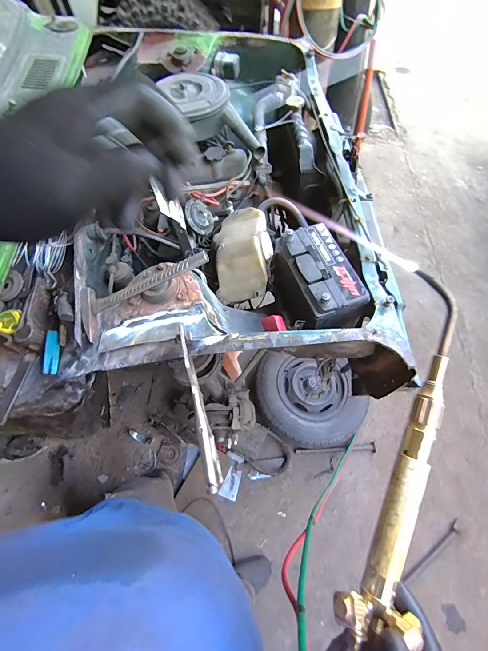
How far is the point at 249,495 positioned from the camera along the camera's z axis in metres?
1.408

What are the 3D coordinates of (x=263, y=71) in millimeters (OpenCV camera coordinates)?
(77, -1008, 1261)

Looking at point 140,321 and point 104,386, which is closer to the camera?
point 140,321

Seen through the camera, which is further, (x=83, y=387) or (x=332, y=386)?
(x=332, y=386)

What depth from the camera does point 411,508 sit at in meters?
0.278

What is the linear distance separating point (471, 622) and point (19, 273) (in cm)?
203.3

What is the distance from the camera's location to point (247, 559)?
1296mm

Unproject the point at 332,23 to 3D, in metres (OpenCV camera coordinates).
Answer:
(0.478, -1.627, 1.709)

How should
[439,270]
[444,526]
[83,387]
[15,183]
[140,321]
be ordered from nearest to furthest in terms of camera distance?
[15,183]
[140,321]
[83,387]
[444,526]
[439,270]

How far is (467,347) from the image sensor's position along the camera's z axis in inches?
70.54

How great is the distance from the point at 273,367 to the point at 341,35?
1854mm

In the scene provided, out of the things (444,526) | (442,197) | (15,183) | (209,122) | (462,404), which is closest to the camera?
(15,183)

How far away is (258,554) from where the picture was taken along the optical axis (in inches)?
51.46

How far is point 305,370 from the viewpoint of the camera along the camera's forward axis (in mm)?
1547

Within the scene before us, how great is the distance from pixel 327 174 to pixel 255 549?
1438 millimetres

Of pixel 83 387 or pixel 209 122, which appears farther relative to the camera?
pixel 209 122

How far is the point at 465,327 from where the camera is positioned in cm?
187.8

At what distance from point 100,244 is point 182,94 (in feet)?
1.838

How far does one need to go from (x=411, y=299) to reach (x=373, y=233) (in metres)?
1.258

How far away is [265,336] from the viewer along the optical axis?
58.4 cm

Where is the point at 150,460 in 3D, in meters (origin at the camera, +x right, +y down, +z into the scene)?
(-0.421, 0.609, 1.433)

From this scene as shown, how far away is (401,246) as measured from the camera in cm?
222.4

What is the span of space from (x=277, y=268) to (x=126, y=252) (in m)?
0.453
